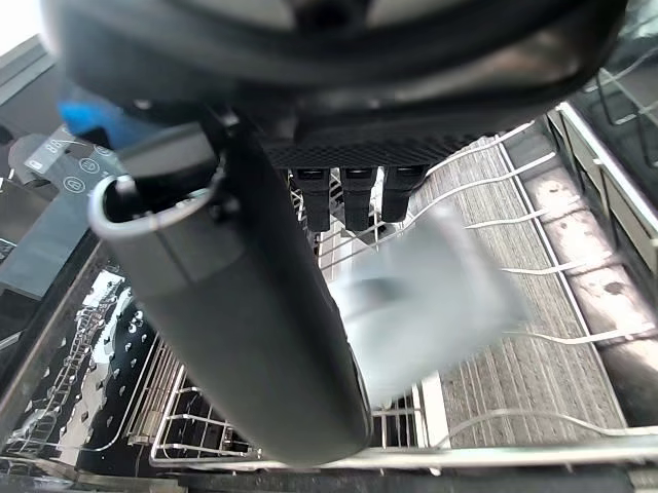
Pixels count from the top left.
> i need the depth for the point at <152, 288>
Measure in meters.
Maybe 0.05 meters.
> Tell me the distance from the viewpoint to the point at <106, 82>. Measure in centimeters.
Roughly 4 centimeters.
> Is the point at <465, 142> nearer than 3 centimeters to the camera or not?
no
